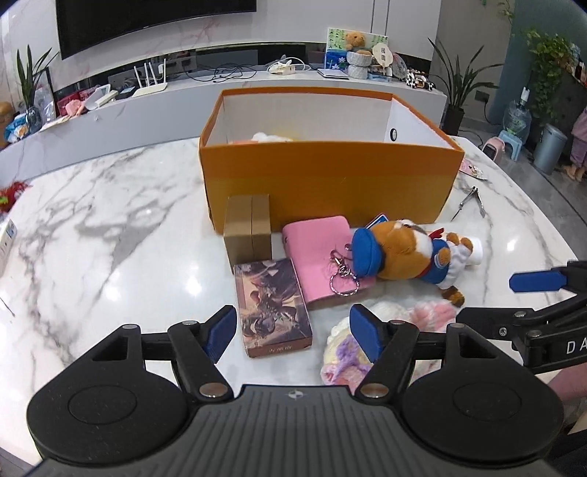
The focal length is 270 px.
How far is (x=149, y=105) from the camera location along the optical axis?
3.804ft

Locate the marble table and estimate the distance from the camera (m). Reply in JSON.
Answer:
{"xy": [110, 228], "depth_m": 0.320}

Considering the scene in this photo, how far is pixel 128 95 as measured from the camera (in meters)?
1.15

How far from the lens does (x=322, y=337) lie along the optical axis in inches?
9.23

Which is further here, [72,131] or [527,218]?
[72,131]

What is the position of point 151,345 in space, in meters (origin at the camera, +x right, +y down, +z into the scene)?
(-0.053, 0.037, 0.087)

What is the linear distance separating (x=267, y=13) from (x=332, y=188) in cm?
147.8

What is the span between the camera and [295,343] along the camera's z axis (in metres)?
0.21

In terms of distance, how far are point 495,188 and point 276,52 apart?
1461 mm

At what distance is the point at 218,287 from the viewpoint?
26.7 cm

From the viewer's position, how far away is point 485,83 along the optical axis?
1125 mm

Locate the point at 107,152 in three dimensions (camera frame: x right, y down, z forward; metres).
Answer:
(-1.109, -0.554, 1.276)

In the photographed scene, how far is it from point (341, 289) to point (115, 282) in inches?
9.71

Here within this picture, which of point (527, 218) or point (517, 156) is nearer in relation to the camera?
point (527, 218)

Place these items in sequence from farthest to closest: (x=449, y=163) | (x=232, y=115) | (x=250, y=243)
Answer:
(x=232, y=115) > (x=449, y=163) > (x=250, y=243)

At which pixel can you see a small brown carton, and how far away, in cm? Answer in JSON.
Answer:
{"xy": [250, 229], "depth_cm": 24.2}

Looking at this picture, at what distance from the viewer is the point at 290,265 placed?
259 mm

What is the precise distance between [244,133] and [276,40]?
50.11 inches

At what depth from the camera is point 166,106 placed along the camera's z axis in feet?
3.91

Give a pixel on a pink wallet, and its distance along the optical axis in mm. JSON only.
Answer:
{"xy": [323, 253], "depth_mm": 275}

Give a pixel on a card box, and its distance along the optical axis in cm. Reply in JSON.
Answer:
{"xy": [273, 305], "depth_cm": 23.0}
